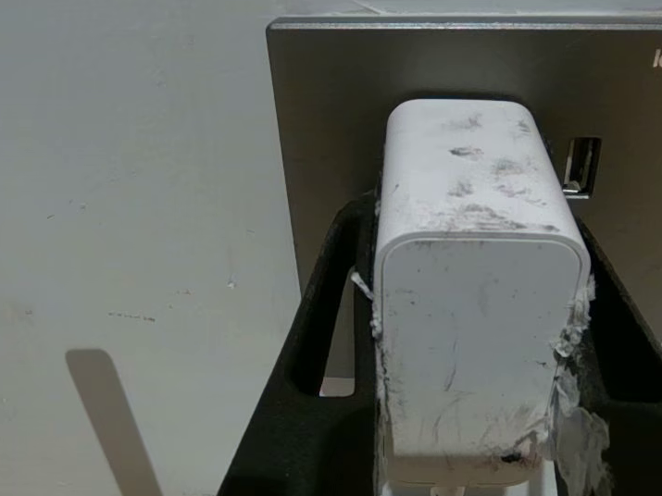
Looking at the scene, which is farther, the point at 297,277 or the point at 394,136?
the point at 297,277

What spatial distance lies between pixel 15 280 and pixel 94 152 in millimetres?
46

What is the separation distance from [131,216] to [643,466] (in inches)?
4.81

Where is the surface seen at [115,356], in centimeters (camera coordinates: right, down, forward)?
(-5.8, 3.0, 17.3)

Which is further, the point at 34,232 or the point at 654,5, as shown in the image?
the point at 34,232

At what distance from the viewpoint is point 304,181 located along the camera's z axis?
130mm

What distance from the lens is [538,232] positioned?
83 millimetres

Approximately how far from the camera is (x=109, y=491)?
202 millimetres

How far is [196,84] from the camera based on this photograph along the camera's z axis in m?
0.130

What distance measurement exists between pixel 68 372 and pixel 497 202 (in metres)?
0.139

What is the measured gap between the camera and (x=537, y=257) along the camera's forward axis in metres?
0.083

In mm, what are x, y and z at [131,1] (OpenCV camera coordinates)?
(-39, -49, 124)

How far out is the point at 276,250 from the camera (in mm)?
147

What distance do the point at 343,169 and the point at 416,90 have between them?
2.3 centimetres

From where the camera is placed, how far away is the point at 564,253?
0.083 m

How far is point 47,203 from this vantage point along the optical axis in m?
0.151

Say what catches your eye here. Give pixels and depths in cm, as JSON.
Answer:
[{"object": "adapter", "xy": [478, 292], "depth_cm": 8.7}]

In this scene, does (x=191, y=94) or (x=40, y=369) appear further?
(x=40, y=369)
